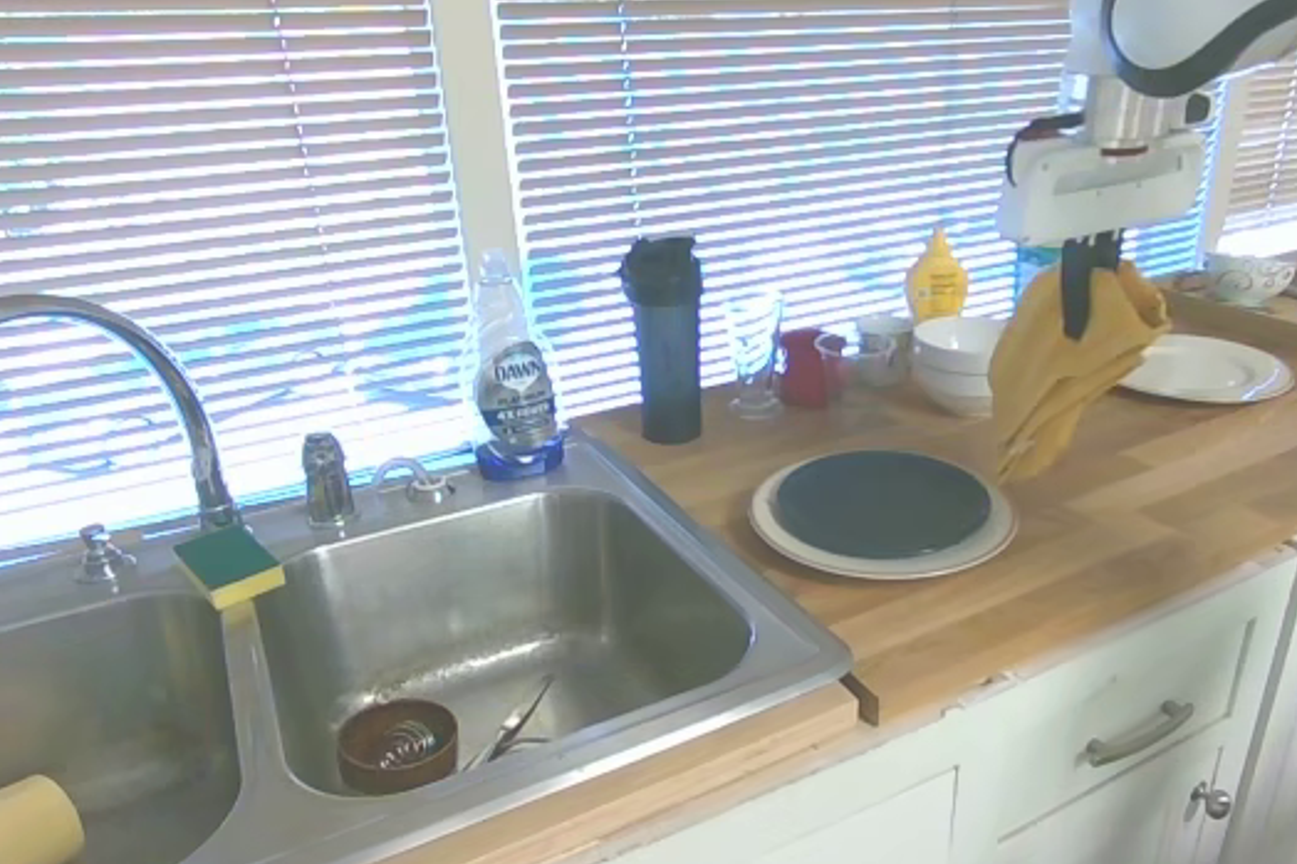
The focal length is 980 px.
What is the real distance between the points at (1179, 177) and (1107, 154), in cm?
9.6
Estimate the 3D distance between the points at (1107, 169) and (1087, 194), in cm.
2.6
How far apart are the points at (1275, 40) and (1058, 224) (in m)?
0.191
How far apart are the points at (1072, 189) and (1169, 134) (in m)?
0.093
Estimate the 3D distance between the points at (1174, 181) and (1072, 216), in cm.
11.1
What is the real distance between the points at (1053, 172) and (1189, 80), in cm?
14.0
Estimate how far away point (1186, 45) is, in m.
0.617
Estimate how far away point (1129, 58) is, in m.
0.644
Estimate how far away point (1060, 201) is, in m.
0.783
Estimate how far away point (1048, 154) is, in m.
0.758
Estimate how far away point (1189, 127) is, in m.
0.801
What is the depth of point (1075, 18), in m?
0.751
